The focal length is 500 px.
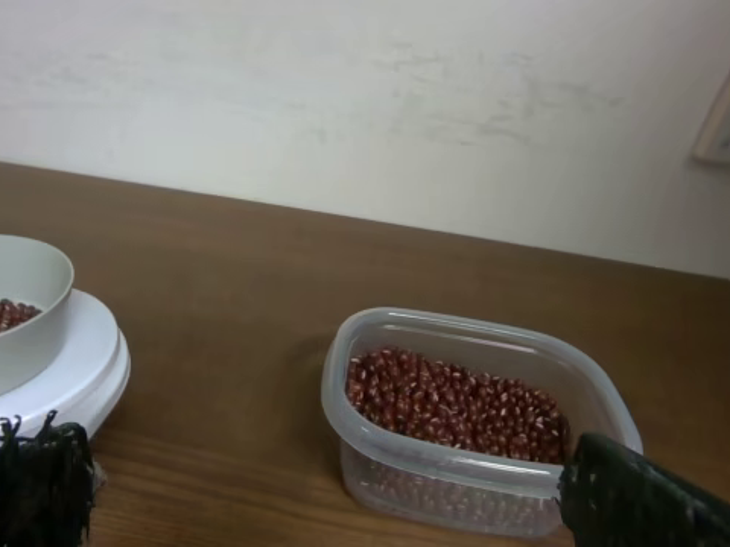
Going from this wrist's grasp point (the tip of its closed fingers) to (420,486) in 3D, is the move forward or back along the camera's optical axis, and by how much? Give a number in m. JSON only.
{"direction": "forward", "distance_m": 0.148}

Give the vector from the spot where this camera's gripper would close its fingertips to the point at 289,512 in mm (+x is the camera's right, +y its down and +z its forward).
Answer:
(-35, 95, 170)

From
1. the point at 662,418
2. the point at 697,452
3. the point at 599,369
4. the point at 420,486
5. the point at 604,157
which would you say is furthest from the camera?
the point at 604,157

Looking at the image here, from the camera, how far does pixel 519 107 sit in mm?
561

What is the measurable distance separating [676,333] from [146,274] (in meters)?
0.52

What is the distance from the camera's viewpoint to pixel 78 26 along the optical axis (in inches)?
21.14

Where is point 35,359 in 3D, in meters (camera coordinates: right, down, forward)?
(-0.177, 0.046, 0.254)

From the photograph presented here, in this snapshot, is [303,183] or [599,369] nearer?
[599,369]

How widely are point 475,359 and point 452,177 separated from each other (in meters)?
0.33

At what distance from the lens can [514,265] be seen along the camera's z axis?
582mm

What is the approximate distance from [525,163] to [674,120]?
160mm

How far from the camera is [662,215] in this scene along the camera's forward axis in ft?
2.01

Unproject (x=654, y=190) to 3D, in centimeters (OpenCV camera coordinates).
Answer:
(34.0, -9.8, 59.9)

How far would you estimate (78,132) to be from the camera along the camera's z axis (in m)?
0.59

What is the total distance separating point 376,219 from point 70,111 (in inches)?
15.79

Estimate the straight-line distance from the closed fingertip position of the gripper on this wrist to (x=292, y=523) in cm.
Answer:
19.5

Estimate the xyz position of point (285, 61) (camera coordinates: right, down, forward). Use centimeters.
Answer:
(-9.0, -23.9, 54.8)

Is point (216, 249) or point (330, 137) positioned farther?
point (330, 137)

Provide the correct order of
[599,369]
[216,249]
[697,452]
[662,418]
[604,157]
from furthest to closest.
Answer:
[604,157] → [216,249] → [662,418] → [697,452] → [599,369]

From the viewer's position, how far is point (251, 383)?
13.59 inches

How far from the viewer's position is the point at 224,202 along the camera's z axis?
607mm

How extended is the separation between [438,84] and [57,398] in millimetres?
477

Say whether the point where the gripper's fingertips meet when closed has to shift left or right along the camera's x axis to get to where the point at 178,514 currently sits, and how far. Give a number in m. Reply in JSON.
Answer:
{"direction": "left", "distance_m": 0.092}

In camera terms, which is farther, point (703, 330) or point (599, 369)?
point (703, 330)

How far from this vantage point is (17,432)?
240 millimetres

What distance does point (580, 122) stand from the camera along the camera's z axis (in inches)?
22.29
